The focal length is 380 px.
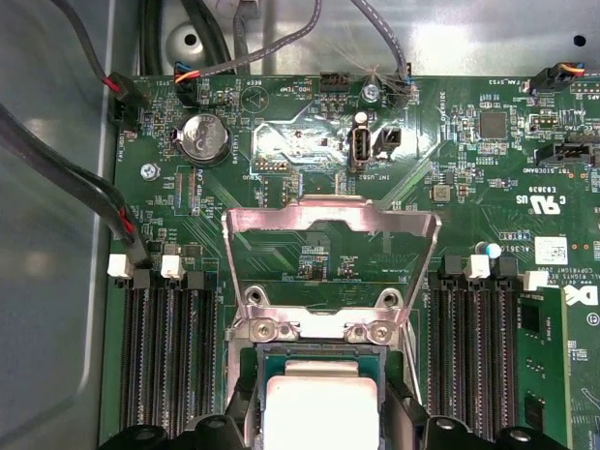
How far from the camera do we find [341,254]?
0.16 metres

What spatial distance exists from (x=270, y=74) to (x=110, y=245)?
0.11 metres

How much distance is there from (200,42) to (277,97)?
0.175ft

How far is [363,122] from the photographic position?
0.16 m

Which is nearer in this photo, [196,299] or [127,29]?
[196,299]

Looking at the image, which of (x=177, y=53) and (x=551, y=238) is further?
(x=177, y=53)

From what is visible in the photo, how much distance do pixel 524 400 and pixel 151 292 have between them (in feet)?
0.49

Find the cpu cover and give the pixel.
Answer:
[327, 217]

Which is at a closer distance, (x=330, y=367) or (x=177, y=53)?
(x=330, y=367)

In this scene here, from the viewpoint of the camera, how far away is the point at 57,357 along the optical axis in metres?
0.13

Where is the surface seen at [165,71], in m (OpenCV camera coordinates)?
(-0.066, -0.075, 0.186)

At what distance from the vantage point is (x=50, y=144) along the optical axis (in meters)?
0.13

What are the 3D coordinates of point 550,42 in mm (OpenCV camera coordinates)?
(118, -86, 180)

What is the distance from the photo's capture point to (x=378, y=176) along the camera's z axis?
6.38 inches

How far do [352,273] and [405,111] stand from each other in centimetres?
7.3

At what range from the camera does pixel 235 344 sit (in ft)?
0.51

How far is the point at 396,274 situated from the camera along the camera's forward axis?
15.8 cm

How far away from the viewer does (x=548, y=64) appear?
179 millimetres
